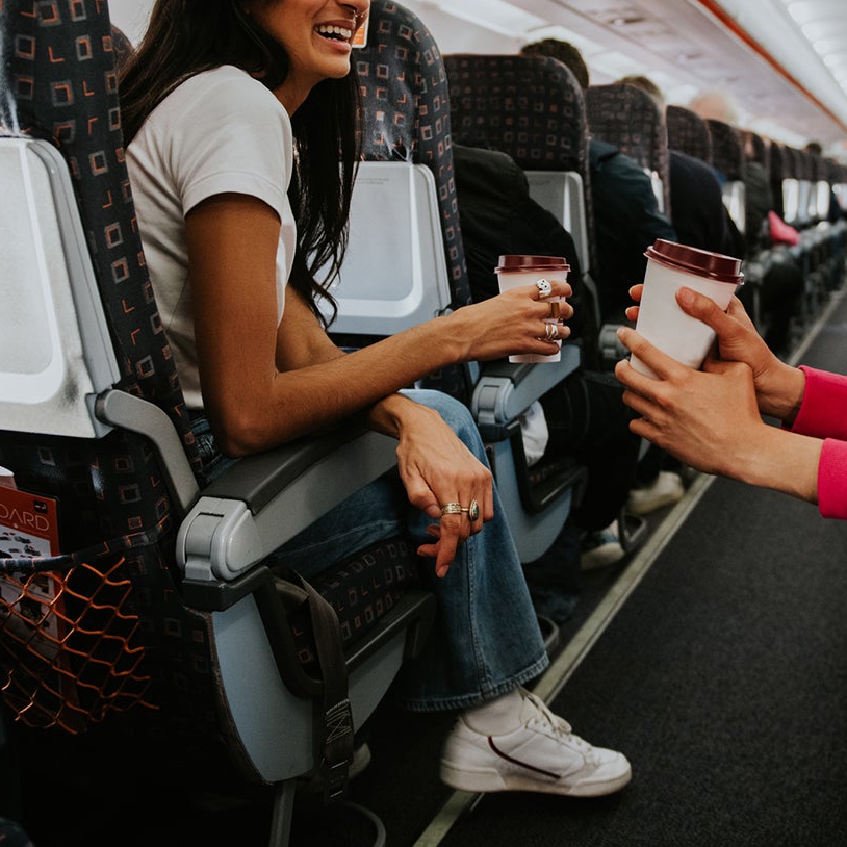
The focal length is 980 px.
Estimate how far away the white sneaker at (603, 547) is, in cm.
298.0
